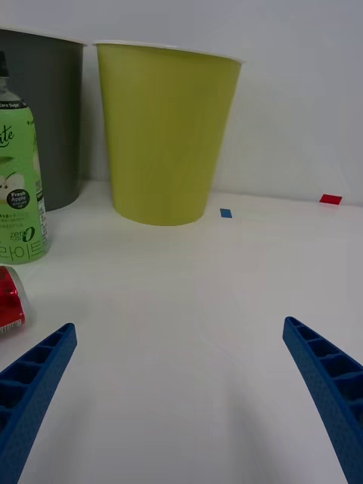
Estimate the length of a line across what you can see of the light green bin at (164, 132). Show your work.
Physical size ≈ 22.7 cm
Opposite edges: (139, 222), (168, 47)
Size in the image = √((168 - 139)² + (222 - 47)²) = 177 px
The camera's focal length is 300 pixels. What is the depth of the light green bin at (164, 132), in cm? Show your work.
Distance from the camera = focal length × physical size / size in the image = 300 × 22.7 / 177 = 38.5 cm
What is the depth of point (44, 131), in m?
0.388
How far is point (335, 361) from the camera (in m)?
0.117
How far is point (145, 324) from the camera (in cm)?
27.3
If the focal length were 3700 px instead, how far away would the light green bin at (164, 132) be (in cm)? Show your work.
Distance from the camera = focal length × physical size / size in the image = 3700 × 22.7 / 177 = 474.5 cm
